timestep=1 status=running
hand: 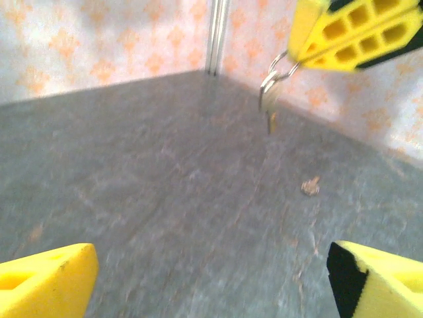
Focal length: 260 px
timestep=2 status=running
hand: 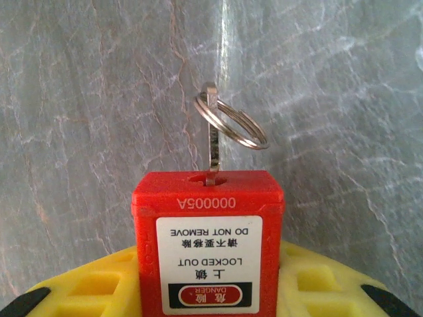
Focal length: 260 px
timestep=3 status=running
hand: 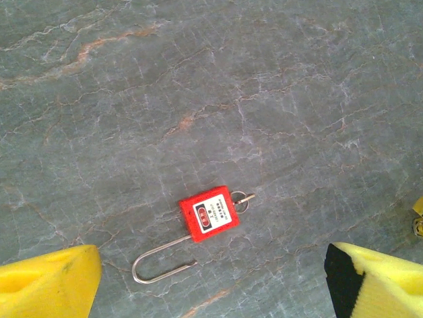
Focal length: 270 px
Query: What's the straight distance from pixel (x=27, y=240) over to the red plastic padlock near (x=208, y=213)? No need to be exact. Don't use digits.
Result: Six inches
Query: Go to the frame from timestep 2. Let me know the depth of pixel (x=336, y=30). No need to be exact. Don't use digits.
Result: Four inches
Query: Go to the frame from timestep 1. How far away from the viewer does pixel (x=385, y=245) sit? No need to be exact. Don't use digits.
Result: Thirteen inches
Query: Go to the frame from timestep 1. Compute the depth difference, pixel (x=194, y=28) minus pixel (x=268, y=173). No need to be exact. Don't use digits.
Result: Twelve inches
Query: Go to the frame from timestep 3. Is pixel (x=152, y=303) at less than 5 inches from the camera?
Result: Nope
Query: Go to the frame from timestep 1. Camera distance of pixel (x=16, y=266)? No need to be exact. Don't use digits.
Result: Three inches
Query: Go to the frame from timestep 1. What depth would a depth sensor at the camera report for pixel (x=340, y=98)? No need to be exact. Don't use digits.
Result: Twenty-four inches
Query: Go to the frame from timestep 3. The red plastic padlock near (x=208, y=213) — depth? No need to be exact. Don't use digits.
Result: Nine inches
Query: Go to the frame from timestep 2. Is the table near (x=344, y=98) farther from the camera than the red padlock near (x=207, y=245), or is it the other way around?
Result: The table
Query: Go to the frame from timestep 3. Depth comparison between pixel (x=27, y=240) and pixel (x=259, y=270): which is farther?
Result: Pixel (x=259, y=270)
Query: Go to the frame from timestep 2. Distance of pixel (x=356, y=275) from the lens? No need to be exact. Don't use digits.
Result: Three inches
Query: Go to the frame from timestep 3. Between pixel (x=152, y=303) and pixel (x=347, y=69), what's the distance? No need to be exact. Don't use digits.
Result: Fourteen inches
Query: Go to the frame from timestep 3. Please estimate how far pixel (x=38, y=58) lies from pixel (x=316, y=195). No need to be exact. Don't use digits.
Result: Twelve inches
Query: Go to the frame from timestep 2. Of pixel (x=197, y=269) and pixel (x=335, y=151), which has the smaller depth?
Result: Pixel (x=197, y=269)
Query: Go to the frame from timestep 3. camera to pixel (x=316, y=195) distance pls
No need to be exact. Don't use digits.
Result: Twelve inches
